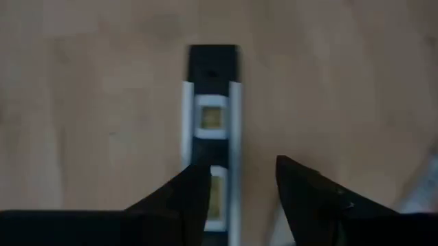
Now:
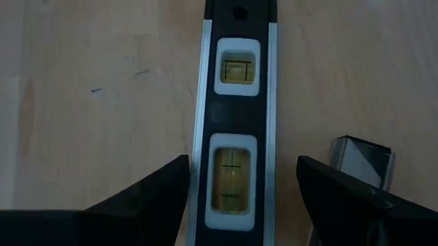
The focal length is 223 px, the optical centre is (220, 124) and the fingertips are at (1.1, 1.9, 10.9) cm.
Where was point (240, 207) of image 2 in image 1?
[217, 216]
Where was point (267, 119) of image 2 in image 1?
[233, 156]
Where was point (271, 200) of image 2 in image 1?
[235, 211]
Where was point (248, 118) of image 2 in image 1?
[220, 156]
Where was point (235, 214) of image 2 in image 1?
[213, 221]
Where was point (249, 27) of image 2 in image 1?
[219, 86]
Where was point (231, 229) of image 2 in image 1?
[211, 230]
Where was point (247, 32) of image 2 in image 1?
[218, 90]
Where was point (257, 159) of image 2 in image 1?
[227, 183]
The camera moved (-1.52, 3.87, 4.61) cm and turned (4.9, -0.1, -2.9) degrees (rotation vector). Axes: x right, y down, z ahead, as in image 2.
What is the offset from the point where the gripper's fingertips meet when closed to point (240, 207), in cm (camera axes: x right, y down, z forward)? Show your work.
Same point in image 1: (217, 216)
Lens distortion: small
With the camera's turn undone = (217, 216) rotated by (-4.9, 0.1, 2.9) degrees = (212, 239)
Disparity in y = 239 - 207 = 32 px
Pixels from centre = 239 - 124 = 115 px
Depth = (focal length * move down - pixels from centre * move ahead) / disparity = (223 * 3.87 - 115 * 4.61) / 32 = (863.01 - 530.15) / 32 = 332.86 / 32 = 10.4 cm
Right of the camera = (x - centre x) * depth / focal length = (240 - 220) * 10.4 / 223 = 0.9 cm
Down from the camera = (y - centre y) * depth / focal length = (207 - 124) * 10.4 / 223 = 3.9 cm
Offset = (right, down, depth) - fingertips = (0.9, 3.9, 10.4) - (1.1, 1.9, 10.9) = (-0.2, 2.0, -0.5) cm
Between the fingers? maybe
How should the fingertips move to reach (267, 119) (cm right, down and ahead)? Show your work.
Same point in image 1: (233, 156)
Lens distortion: small
With the camera's turn undone = (233, 156) rotated by (-4.9, 0.1, 2.9) degrees = (231, 176)
Disparity in y = 176 - 119 = 57 px
Pixels from centre = 176 - 124 = 52 px
Depth = (focal length * move down - pixels from centre * move ahead) / disparity = (223 * 3.87 - 52 * 4.61) / 57 = (863.01 - 239.72) / 57 = 623.29 / 57 = 10.9 cm
Right of the camera = (x - centre x) * depth / focal length = (267 - 220) * 10.9 / 223 = 2.3 cm
Down from the camera = (y - centre y) * depth / focal length = (119 - 124) * 10.9 / 223 = -0.2 cm
Offset = (right, down, depth) - fingertips = (2.3, -0.2, 10.9) - (1.1, 1.9, 10.9) = (1.2, -2.1, 0.0) cm
Between the fingers? no
